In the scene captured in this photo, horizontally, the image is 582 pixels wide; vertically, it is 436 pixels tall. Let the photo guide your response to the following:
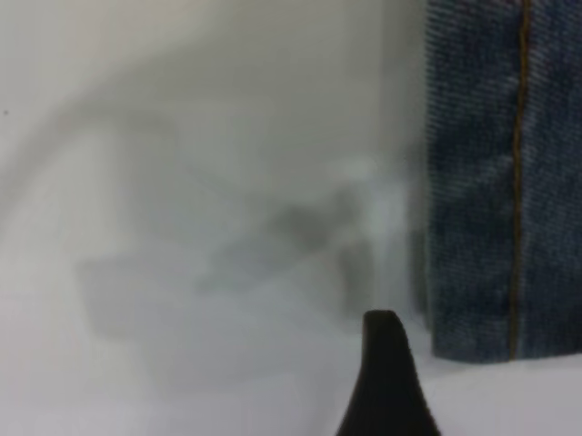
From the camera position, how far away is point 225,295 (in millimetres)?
163

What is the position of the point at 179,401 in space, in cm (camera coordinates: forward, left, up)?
(18.3, 3.8, -5.8)

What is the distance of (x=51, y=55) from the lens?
136mm

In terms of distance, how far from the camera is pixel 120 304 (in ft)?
0.548

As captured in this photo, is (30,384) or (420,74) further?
(30,384)

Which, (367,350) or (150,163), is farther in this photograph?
(150,163)

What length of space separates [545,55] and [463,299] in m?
0.065

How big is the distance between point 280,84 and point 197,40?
0.022m

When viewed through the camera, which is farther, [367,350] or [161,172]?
[161,172]

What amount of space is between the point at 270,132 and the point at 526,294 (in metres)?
0.080

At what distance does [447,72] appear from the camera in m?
0.132

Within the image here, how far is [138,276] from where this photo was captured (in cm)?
16.2

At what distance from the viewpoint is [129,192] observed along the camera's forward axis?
15.1cm

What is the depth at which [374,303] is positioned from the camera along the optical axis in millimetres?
162

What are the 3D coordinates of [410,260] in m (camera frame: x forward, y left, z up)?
(0.155, -0.032, -0.010)

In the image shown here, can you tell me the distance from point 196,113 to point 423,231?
0.220 feet

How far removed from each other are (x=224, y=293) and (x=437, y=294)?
0.061m

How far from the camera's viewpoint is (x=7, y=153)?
5.85 inches

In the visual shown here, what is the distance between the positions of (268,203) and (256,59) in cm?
3.7

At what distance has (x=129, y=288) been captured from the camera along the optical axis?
0.539 feet

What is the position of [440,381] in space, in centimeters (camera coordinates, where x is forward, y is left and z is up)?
(17.4, -4.5, -4.9)
